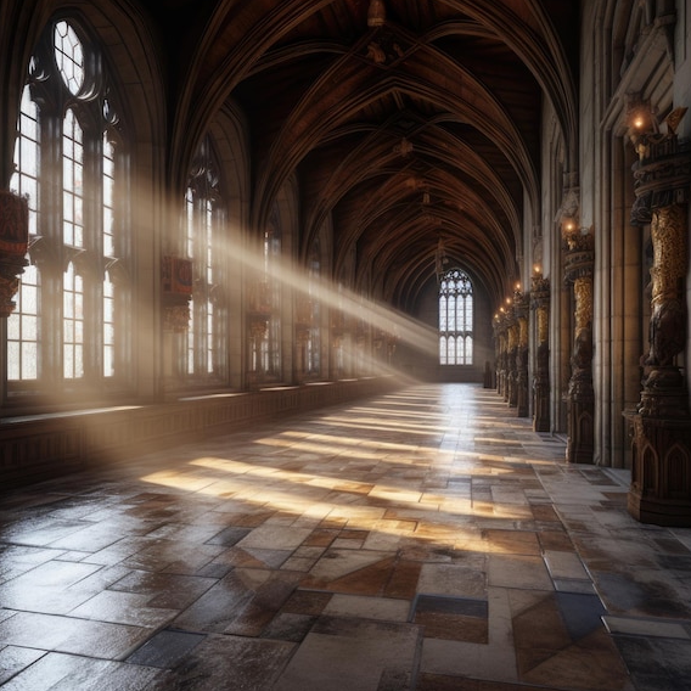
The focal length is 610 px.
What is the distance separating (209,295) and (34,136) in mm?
6102

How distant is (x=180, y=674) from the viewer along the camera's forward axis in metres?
2.70

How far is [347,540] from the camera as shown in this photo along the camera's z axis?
4760 mm

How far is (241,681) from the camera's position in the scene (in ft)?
8.67

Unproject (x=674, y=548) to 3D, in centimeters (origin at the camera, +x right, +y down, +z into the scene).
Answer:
(246, 152, 453)

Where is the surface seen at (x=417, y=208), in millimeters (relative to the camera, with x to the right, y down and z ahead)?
(3570, -6744, 29959)

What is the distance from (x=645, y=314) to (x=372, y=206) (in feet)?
61.1

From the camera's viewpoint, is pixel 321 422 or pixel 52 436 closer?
pixel 52 436

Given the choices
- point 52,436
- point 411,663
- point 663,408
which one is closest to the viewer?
point 411,663

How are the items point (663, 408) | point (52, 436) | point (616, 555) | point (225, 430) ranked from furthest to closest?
point (225, 430), point (52, 436), point (663, 408), point (616, 555)

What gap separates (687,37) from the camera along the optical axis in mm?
5352

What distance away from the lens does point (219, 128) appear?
48.0 ft

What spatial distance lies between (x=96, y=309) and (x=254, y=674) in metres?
8.71

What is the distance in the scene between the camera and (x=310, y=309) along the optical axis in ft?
64.6

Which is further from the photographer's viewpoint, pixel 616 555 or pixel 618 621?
pixel 616 555

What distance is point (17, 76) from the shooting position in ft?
23.9

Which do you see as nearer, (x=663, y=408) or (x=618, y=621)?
(x=618, y=621)

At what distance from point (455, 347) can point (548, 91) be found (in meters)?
35.5

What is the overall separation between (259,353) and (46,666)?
15.2 metres

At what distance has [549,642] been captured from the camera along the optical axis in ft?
9.91

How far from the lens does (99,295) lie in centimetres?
1031

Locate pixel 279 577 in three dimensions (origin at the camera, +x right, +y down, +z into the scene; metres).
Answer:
(-0.43, 1.51, 3.95)

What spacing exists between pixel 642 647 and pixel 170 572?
281cm
